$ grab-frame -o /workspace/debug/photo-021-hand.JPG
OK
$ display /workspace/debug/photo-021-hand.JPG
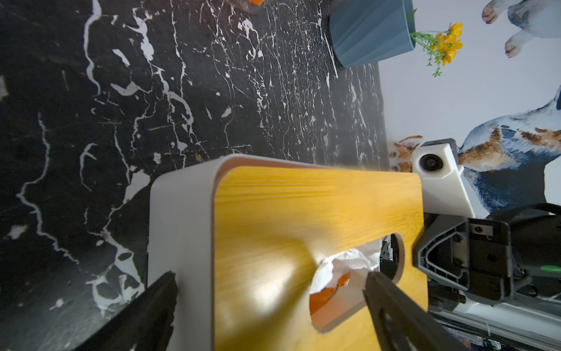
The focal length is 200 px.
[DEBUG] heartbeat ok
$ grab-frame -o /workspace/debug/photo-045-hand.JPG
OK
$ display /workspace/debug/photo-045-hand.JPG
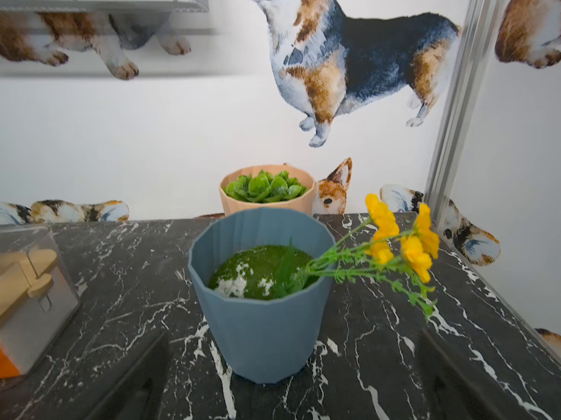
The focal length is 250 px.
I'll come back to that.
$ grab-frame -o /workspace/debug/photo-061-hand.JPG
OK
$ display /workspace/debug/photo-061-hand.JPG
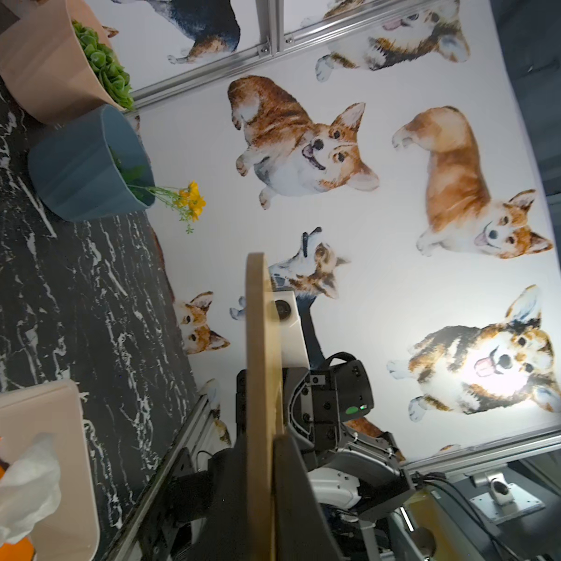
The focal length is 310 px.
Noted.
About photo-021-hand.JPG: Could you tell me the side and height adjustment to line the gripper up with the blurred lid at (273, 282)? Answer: 0.1 centimeters to the left and 1.1 centimeters up, then it's aligned.
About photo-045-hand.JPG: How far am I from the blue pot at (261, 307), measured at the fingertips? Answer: It's 9.8 centimeters.
